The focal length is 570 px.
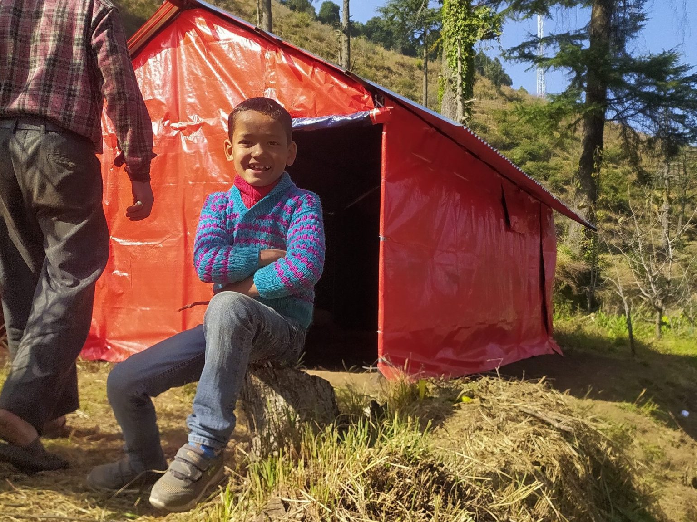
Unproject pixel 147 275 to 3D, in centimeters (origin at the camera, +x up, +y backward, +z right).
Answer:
(-12, -464, -168)

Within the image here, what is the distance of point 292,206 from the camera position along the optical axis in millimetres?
1892

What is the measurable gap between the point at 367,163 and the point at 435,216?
97.6 inches

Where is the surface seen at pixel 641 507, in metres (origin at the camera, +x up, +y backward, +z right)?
(-1.24, -2.95, 1.46)

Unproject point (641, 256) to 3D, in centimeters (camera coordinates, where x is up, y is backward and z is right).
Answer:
(6, -827, 410)

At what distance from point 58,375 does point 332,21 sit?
2517 inches

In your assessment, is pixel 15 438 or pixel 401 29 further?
pixel 401 29

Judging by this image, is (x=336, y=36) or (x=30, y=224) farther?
(x=336, y=36)

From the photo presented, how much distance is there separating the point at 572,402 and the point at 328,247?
17.5ft

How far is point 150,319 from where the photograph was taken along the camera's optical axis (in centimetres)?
463

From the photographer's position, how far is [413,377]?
3621mm

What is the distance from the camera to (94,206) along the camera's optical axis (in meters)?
1.96

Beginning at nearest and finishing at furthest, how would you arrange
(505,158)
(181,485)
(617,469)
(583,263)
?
1. (181,485)
2. (617,469)
3. (505,158)
4. (583,263)

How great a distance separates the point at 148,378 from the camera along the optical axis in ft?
5.51

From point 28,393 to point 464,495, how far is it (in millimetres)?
1369

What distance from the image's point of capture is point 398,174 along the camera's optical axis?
4.26m

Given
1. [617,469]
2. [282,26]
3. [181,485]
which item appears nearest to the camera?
[181,485]

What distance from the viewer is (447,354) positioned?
5.03m

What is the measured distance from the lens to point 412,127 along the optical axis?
4346 millimetres

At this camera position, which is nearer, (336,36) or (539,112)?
(539,112)

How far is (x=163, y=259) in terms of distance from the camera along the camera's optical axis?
4.59 metres

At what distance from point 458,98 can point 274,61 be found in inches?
265

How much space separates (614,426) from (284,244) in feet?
8.64
